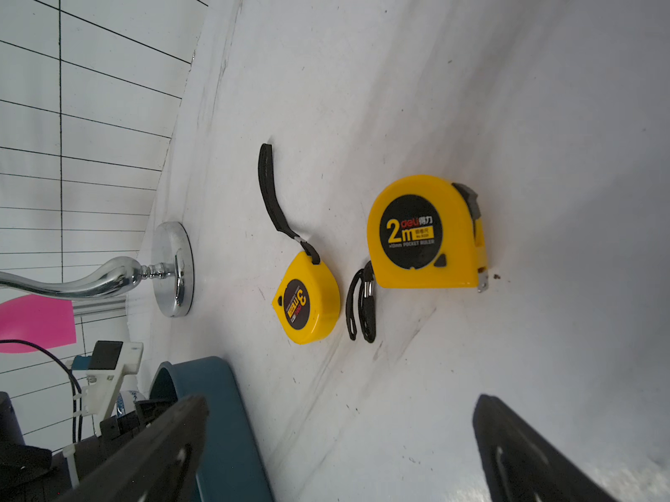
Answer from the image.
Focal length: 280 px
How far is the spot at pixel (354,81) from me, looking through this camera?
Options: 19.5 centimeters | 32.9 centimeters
19.5 centimeters

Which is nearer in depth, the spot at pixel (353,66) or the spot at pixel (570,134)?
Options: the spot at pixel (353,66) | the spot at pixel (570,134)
the spot at pixel (570,134)

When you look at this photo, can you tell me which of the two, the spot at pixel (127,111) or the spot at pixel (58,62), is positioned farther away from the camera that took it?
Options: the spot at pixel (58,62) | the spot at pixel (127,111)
the spot at pixel (127,111)

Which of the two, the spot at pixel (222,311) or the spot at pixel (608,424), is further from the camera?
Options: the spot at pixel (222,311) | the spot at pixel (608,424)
the spot at pixel (222,311)

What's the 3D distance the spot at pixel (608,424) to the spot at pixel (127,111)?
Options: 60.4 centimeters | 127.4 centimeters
60.4 centimeters

